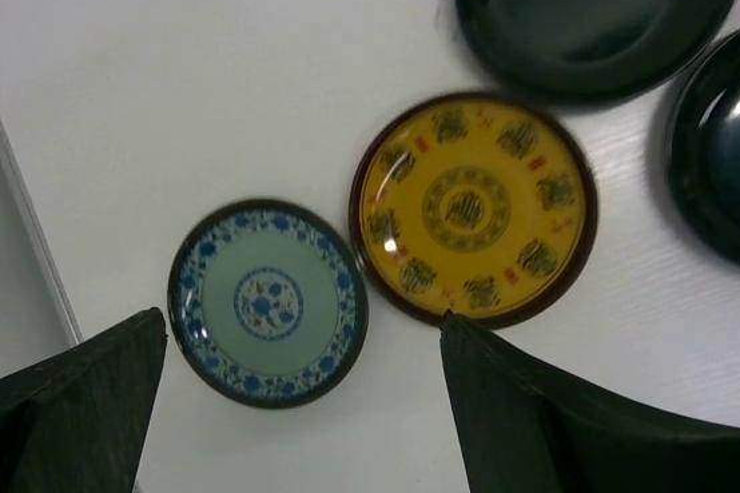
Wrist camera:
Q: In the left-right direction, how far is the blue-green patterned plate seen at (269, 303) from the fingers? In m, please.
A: left by 0.033 m
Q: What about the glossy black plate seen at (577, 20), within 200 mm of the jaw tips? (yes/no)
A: no
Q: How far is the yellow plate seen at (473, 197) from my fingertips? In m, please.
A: 0.224 m
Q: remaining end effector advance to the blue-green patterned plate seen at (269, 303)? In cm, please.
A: 13.8 cm
